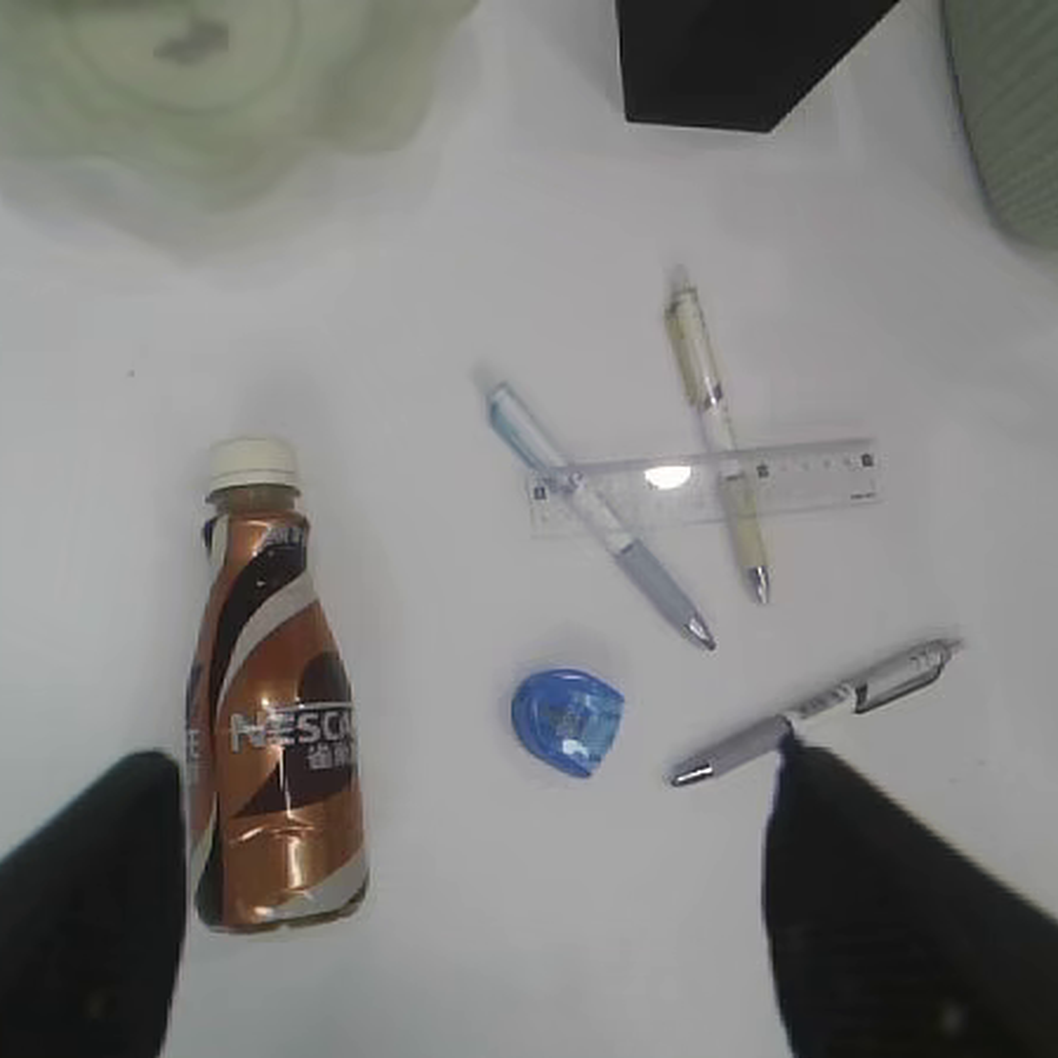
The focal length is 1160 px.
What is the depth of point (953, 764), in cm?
49.6
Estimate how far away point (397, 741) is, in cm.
43.9
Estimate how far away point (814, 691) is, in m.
0.48
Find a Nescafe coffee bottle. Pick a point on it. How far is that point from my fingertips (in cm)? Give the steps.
Where the fingertips would meet: pixel (479, 830), depth ~ 12.0 cm
Nescafe coffee bottle: pixel (276, 705), depth ~ 37.6 cm
Ahead = object depth - fingertip depth = 37.6 - 12.0 = 25.6 cm
Right of the fingertips ~ -6.1 cm
Down from the fingertips ~ 2.7 cm
Straight-line distance = sqrt(ahead**2 + right**2 + down**2) = sqrt(25.6**2 + (-6.1)**2 + 2.7**2) = 26.5 cm
